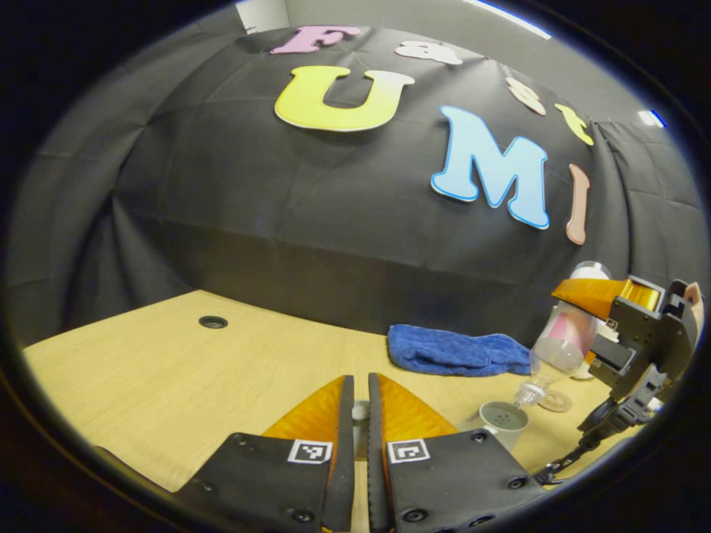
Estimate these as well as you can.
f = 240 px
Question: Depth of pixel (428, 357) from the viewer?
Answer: Looks like 40.0 cm.

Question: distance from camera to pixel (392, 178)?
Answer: The camera is 52.2 cm from pixel (392, 178).

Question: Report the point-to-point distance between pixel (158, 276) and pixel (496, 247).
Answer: Close to 92.5 cm.

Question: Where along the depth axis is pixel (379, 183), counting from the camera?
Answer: Approximately 52.2 cm.

